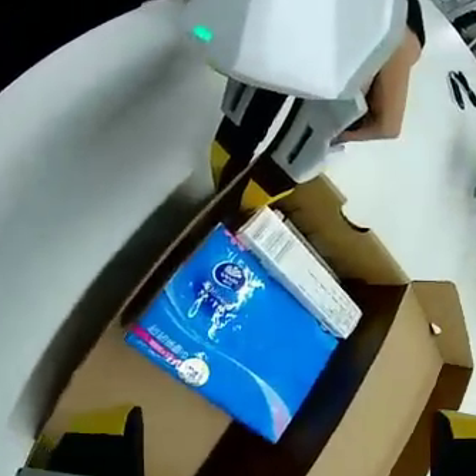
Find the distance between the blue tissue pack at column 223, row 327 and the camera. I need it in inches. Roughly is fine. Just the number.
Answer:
7
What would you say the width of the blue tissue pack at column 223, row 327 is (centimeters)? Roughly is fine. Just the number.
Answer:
9
